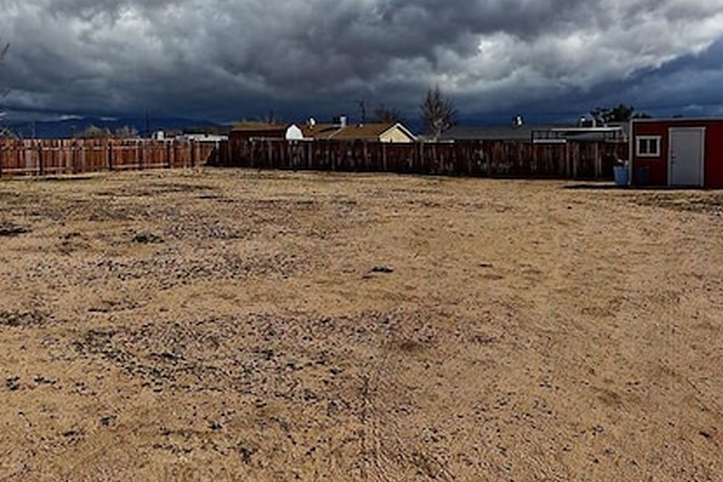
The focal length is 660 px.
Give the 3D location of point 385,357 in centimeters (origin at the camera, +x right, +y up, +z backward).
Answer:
(17, -86, -498)

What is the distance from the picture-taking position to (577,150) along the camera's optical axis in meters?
27.5

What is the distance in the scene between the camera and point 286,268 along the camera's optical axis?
26.2 feet

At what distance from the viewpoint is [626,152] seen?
26316 millimetres

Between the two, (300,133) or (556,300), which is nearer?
(556,300)

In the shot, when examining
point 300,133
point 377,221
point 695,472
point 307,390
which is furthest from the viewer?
point 300,133

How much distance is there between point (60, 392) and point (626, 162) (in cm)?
2373

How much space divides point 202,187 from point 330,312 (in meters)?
15.9

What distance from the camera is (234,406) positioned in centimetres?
404

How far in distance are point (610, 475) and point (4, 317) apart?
5040mm

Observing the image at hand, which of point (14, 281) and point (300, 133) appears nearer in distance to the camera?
point (14, 281)

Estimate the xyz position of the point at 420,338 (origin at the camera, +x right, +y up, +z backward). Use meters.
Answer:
(0.47, -0.79, -5.44)

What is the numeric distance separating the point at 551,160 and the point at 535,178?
109 cm

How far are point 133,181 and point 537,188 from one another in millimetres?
13987

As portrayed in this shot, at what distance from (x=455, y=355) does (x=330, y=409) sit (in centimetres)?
137

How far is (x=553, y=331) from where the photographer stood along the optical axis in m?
5.72

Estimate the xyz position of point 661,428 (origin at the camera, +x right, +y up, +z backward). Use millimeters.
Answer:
(1687, -1062, -3919)

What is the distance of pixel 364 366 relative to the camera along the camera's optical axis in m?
4.79

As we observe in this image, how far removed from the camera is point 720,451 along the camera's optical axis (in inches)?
144

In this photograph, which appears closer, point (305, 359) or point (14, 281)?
point (305, 359)

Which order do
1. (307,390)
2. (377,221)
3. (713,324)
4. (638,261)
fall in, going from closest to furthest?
1. (307,390)
2. (713,324)
3. (638,261)
4. (377,221)

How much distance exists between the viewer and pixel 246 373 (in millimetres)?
4583

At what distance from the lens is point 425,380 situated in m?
4.56
